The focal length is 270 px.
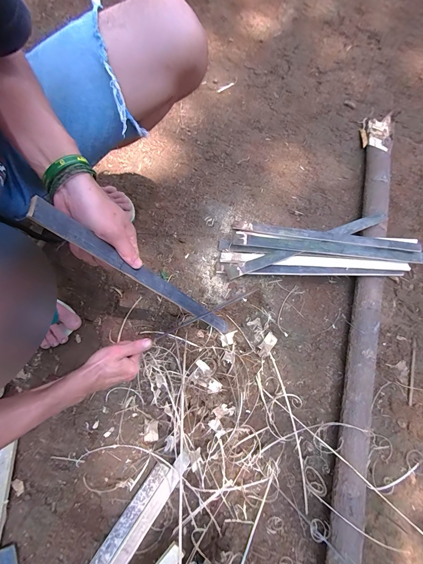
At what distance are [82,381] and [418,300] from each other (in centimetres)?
77.7

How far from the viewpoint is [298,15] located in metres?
0.980

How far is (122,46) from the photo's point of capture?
347mm

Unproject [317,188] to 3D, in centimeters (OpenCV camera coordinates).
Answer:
(29.8, -26.5, 75.1)

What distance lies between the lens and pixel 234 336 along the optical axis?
609 mm

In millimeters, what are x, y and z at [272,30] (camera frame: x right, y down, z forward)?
(221, -904, 957)

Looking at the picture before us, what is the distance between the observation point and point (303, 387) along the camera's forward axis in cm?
59.6

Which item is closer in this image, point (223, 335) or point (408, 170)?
point (223, 335)

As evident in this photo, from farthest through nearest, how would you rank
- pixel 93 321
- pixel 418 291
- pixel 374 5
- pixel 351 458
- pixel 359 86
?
pixel 374 5 → pixel 359 86 → pixel 418 291 → pixel 93 321 → pixel 351 458

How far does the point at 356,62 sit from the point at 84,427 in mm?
1351

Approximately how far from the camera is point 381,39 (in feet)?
3.156

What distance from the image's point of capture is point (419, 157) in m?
0.816

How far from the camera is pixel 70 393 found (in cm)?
41.7

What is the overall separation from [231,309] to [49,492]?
510mm

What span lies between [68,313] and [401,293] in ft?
2.629

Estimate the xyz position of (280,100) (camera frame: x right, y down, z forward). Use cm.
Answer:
(22.1, -58.6, 85.7)

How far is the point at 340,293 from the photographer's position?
26.17 inches

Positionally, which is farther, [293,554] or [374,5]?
[374,5]

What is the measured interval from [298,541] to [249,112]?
3.560ft

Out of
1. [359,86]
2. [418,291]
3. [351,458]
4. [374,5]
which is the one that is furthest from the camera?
[374,5]

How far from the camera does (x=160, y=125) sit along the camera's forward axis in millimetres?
783

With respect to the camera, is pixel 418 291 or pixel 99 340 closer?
pixel 99 340

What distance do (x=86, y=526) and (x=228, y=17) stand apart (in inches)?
59.56
